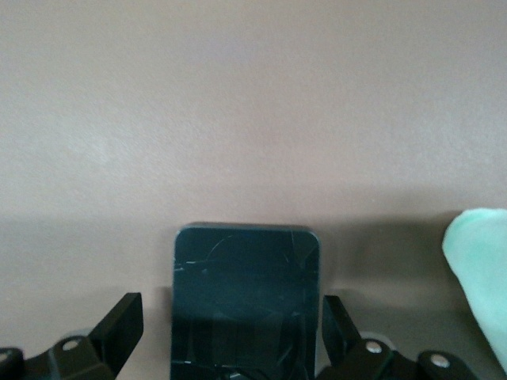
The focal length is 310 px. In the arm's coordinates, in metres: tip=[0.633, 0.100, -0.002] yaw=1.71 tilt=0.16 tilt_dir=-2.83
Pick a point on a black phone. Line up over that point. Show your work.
Black phone: pixel (247, 269)
Where the gripper would land: (235, 302)
Offset right in the picture: about 0.007 m
Offset up in the picture: about 0.019 m
Picture right, in the arm's axes = (cos(yaw), sin(yaw)) = (cos(1.71), sin(1.71)) = (-0.139, 0.990)
Picture up, in the arm's axes = (-sin(yaw), cos(yaw)) = (-0.990, -0.139)
Move = offset right * picture right + offset up * picture up = 0.007 * (-0.139, 0.990) + 0.019 * (-0.990, -0.139) = (-0.020, 0.004) m
Goal = tip + move = (0.633, 0.100) + (-0.020, 0.004) = (0.613, 0.104) m
Length of the move = sqrt((-0.020)^2 + 0.004^2) = 0.02040 m
Lined up already (within 0.02 m)? 0.02040 >= 0.02, so no
